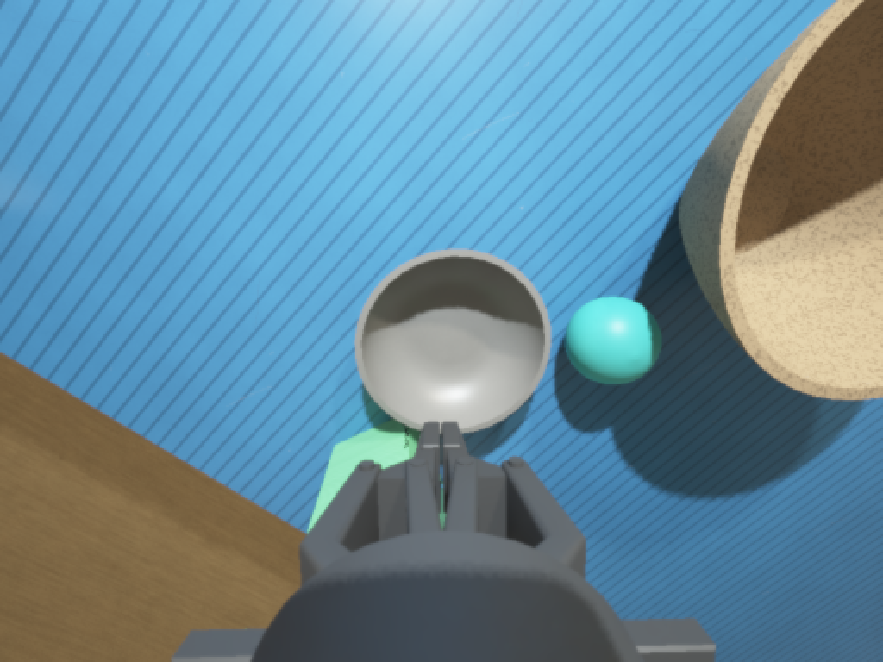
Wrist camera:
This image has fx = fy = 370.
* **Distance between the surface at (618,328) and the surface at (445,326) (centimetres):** 8
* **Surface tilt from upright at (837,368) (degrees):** 21
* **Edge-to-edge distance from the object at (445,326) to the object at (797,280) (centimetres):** 6
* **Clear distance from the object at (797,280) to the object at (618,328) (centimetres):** 2
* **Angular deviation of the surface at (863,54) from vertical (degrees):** 30
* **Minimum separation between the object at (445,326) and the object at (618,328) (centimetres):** 1
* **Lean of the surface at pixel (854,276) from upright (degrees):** 30
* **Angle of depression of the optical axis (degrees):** 71
